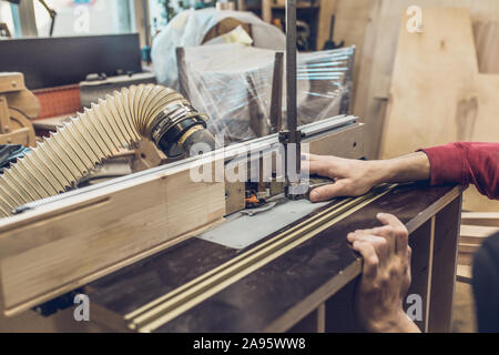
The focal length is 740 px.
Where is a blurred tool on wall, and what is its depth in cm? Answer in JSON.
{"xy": [332, 33], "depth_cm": 508.8}
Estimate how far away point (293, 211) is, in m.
2.199
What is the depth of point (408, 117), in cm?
427.1
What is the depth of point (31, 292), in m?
1.764
